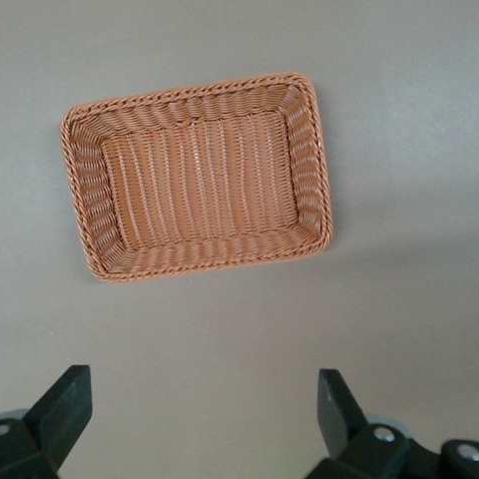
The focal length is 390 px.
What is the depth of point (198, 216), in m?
0.584
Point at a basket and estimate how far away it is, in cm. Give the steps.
Position in the image: (197, 179)
Edges: (73, 198), (324, 159)
Apparent size = sqrt((324 - 73)^2 + (198 - 159)^2) = 254 px
Real size ≈ 34.4 cm
Depth = focal length * real size / apparent size = 390 * 34.4 / 254 = 52.8 cm
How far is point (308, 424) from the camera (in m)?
0.637
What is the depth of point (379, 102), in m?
0.559
